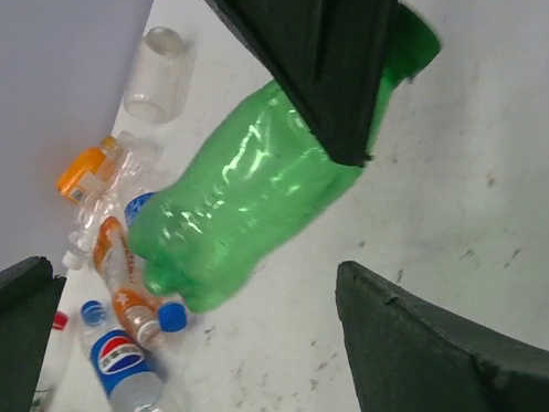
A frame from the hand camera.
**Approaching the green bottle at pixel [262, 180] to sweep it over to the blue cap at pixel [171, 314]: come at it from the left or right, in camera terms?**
Right

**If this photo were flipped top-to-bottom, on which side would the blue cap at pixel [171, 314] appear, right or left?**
Left

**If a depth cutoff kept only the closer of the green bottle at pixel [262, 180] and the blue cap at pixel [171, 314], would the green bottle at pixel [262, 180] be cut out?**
No

